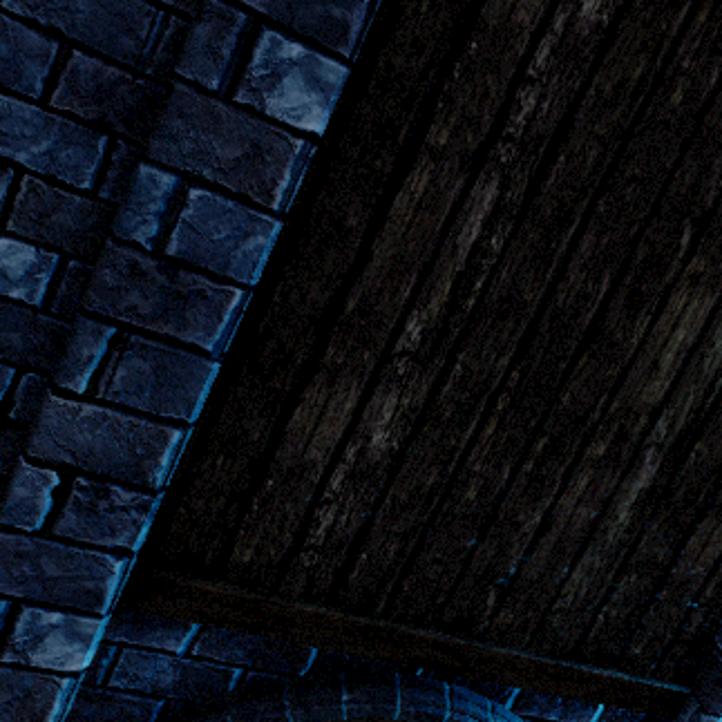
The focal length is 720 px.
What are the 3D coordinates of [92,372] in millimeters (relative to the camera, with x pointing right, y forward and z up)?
(-777, 2238, -16)

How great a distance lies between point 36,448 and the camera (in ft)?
7.57

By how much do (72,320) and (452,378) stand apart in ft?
4.08

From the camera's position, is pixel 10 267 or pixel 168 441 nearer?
pixel 10 267

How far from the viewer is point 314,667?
3007 millimetres

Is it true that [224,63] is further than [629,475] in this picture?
No

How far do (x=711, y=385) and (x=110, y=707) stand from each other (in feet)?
8.51

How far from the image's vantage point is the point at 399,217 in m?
2.32

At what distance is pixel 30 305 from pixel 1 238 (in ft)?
0.68

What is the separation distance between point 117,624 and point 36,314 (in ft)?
4.00

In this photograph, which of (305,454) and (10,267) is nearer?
(10,267)

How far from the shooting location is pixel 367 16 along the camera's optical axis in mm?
1946

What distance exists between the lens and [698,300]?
260cm

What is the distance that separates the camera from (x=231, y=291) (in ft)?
7.22

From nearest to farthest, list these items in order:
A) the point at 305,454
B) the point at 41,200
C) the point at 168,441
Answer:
the point at 41,200 < the point at 168,441 < the point at 305,454

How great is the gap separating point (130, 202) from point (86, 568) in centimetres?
120

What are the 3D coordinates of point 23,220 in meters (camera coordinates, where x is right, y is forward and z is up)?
(-0.94, 2.11, 0.41)

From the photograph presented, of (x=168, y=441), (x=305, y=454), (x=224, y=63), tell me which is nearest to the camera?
(x=224, y=63)

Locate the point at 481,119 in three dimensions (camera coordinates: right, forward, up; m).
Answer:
(0.40, 2.23, 0.79)

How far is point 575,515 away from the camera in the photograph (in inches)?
114

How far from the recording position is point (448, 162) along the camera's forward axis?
2.27 meters

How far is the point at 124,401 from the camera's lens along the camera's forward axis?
2286 millimetres

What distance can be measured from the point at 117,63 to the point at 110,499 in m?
1.32
